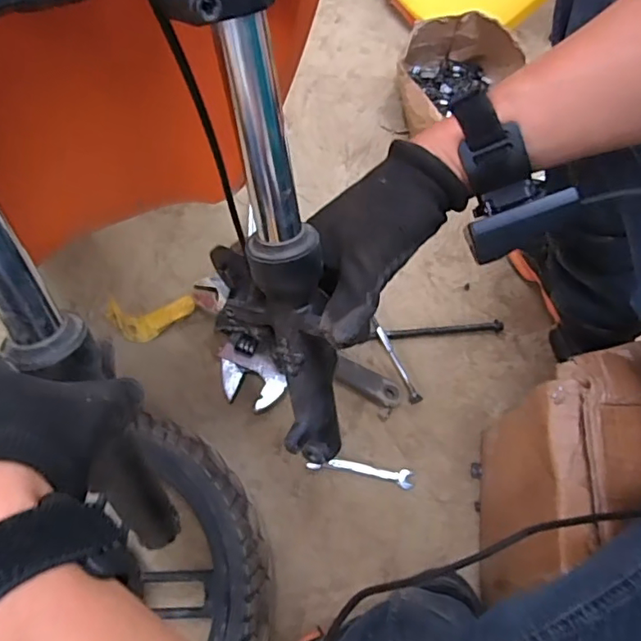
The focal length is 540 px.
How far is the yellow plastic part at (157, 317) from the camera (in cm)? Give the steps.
Edge pixels: (106, 315), (196, 308)
Real size across the view ≈ 11.6 cm
Size in the image = √((196 − 106)² + (315 − 308)²) = 90 px
Depth = focal length × real size / size in the image = 540 × 11.6 / 90 = 69.6 cm
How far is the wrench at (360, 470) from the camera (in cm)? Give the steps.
Edge pixels: (306, 463), (413, 484)
Real size across the view ≈ 13.4 cm
Size in the image = √((413 − 306)² + (484 − 463)²) = 109 px
Depth = focal length × real size / size in the image = 540 × 13.4 / 109 = 66.4 cm
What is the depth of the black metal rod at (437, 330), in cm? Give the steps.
Edge pixels: (385, 333), (504, 326)
Real size across the view ≈ 15.8 cm
Size in the image = √((504 − 385)² + (333 − 326)²) = 119 px
Depth = focal length × real size / size in the image = 540 × 15.8 / 119 = 71.7 cm
